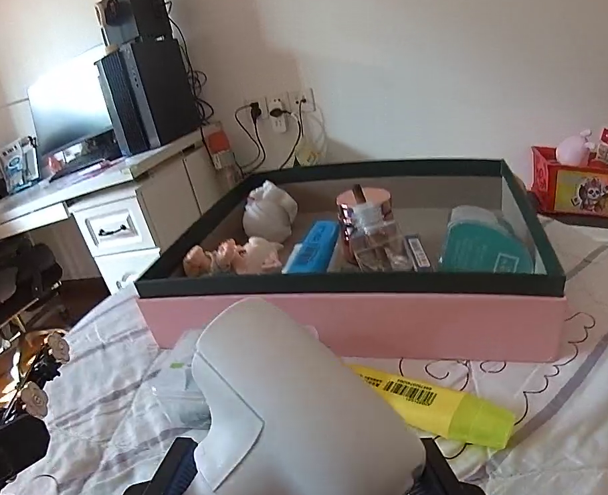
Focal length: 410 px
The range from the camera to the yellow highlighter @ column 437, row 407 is 178 mm.
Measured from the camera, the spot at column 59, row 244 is 2033 mm away.
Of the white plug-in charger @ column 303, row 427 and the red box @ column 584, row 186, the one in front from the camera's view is the white plug-in charger.
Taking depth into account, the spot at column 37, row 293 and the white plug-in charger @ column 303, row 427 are 1793 mm apart.
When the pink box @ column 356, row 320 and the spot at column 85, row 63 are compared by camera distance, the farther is the spot at column 85, row 63.
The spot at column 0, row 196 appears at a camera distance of 1928 mm.
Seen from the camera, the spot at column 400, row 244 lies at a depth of 293 mm.
